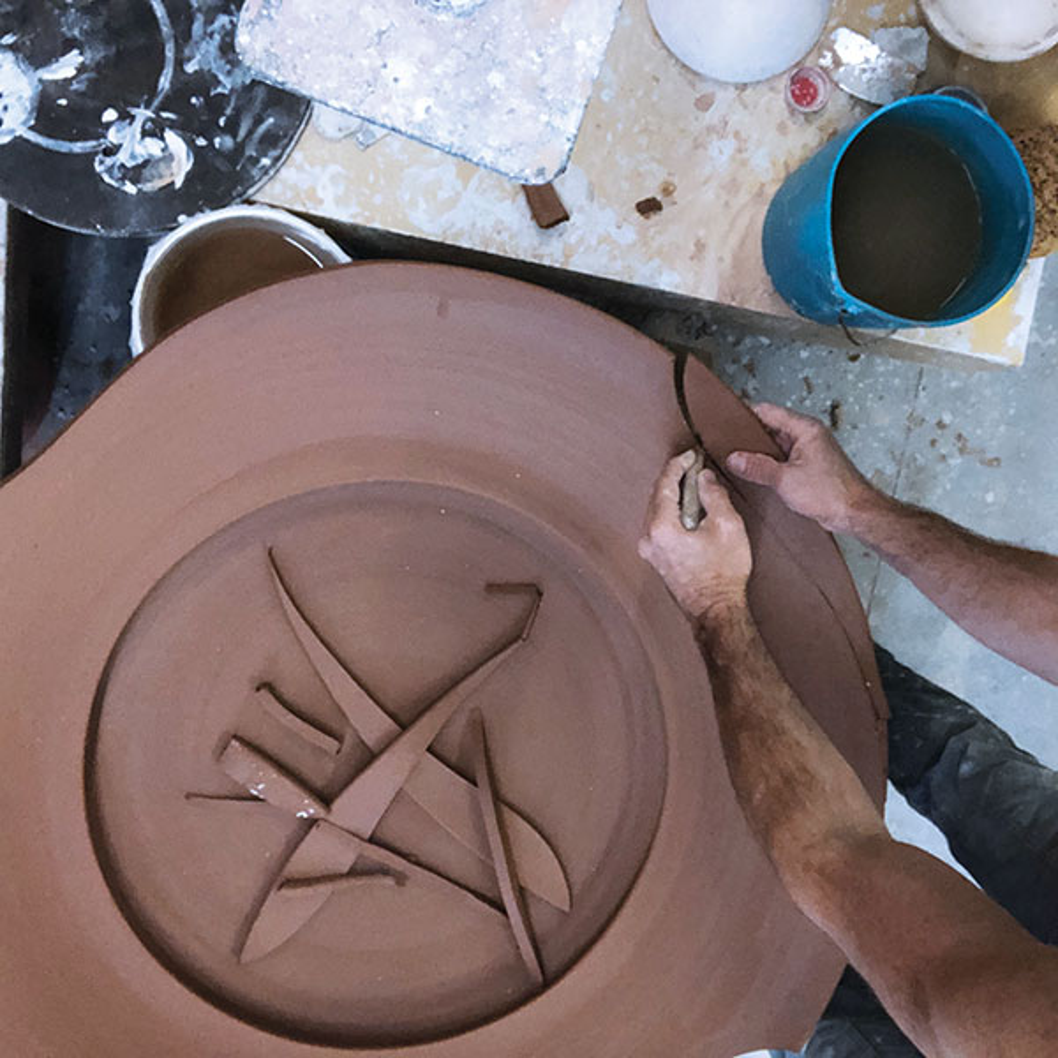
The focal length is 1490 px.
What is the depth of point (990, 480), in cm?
164.6
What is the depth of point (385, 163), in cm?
132.0
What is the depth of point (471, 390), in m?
1.16
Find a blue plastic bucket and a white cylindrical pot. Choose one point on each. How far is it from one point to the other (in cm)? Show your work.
Blue plastic bucket: pixel (813, 219), depth ≈ 120.7 cm
White cylindrical pot: pixel (205, 231), depth ≈ 131.7 cm
Offset in the image plane ≈ 51.7 cm
Depth offset = 131.7 - 120.7 = 11.0 cm
Total distance = √(offset in the image plane² + depth offset²) = √(51.7² + 11.0²) = 52.9 cm
